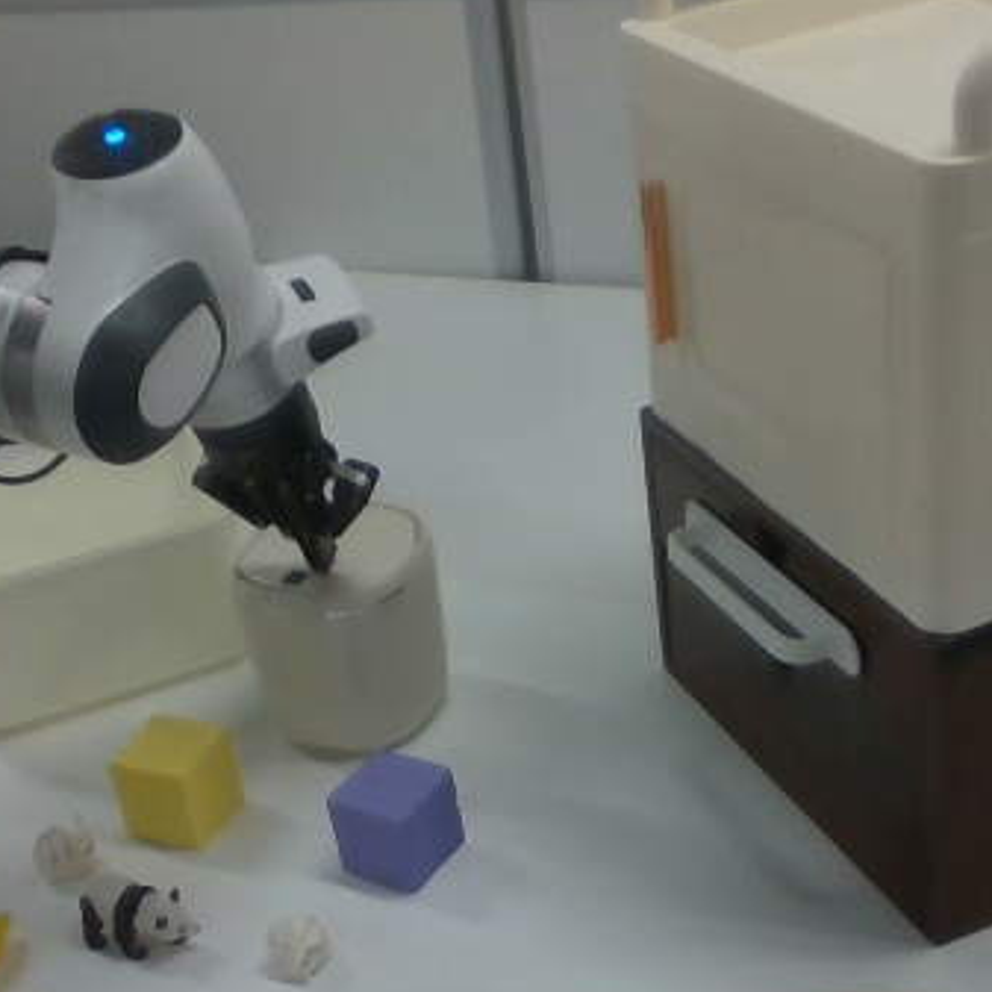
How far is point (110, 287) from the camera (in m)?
0.903
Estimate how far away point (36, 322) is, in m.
0.904
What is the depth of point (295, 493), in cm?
112.0
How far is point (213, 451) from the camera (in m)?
1.076
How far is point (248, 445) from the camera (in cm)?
106.3
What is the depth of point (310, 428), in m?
1.086
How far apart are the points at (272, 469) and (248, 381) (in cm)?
7.8
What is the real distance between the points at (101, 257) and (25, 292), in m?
0.047
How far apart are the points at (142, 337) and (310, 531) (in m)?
0.278
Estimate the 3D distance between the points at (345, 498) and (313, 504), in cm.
3.9
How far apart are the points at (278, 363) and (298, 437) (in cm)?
6.6
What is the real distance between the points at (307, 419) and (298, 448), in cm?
1.9
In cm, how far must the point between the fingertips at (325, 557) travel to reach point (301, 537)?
3.6
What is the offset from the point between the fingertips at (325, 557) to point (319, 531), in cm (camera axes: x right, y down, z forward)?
0.0, -1.5, -4.3
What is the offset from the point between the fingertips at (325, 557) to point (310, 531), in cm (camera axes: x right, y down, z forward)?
-0.5, -1.4, -4.8
